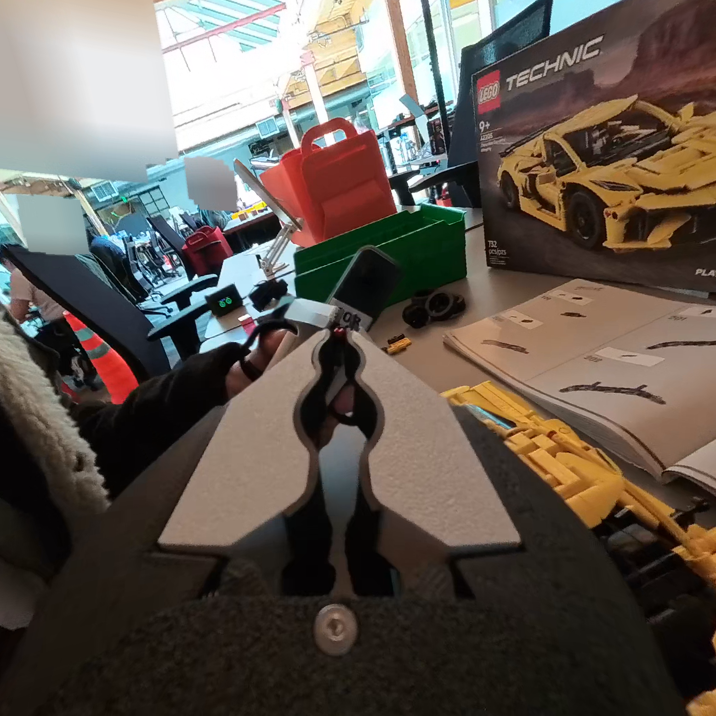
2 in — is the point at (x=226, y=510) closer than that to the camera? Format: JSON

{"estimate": false}

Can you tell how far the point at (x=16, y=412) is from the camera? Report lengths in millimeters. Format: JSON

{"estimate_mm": 206}

